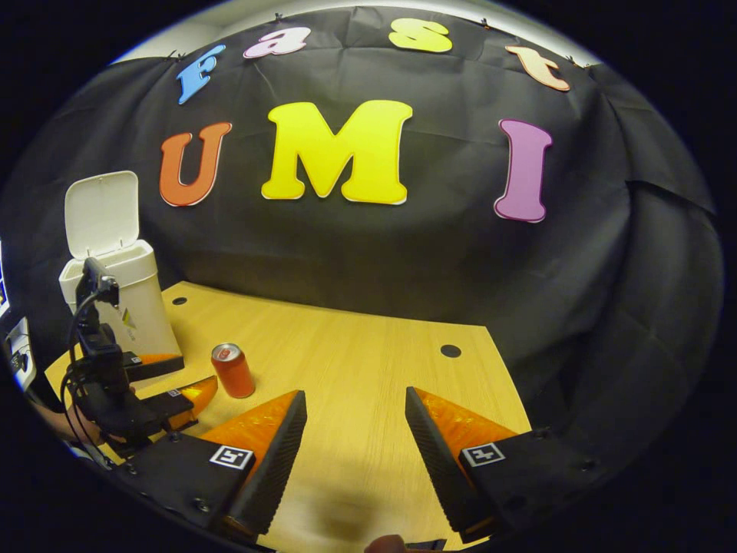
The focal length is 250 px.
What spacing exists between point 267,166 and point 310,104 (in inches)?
8.39

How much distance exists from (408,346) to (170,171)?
0.914 metres

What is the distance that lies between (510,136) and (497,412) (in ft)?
2.228

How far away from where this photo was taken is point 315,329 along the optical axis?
2.012 ft

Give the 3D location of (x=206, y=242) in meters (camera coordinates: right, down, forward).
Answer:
(-0.474, -0.118, 0.604)

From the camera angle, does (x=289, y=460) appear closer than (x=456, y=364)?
Yes

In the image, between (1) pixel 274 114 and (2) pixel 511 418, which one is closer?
(2) pixel 511 418

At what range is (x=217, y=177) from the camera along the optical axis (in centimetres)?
52.6

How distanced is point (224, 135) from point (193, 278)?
0.538m

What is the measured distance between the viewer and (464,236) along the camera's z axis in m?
0.542

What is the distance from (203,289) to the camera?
0.730m

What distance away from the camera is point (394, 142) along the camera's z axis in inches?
18.36

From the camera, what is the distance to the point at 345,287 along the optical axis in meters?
0.659

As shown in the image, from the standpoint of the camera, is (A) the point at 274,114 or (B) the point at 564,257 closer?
(A) the point at 274,114

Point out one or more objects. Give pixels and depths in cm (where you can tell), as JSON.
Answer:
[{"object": "bin", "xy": [127, 296]}, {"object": "can", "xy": [232, 371], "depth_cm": 32.8}]

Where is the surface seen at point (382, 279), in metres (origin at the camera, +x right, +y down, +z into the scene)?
(0.037, 0.008, 0.632)

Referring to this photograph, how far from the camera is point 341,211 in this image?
1.792ft

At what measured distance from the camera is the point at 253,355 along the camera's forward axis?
478 millimetres
